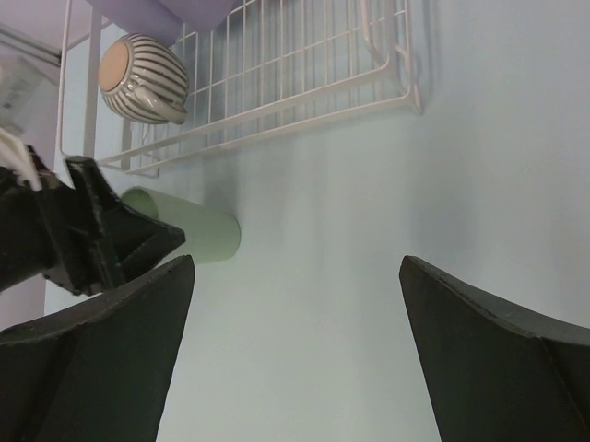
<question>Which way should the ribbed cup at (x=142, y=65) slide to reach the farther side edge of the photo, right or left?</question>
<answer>Right.</answer>
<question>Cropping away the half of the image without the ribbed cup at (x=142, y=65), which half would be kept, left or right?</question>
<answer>Left.</answer>
